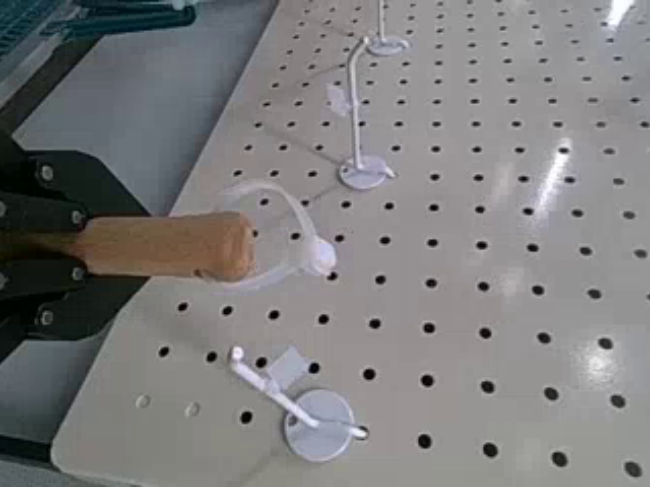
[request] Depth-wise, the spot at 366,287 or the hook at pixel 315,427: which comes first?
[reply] The hook at pixel 315,427.
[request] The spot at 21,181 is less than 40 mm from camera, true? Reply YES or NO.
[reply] NO.
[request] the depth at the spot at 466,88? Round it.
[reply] 36 cm.
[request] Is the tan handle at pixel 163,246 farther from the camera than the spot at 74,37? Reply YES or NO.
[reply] NO.
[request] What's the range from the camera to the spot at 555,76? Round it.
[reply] 35 cm.
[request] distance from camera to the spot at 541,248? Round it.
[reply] 26 cm.
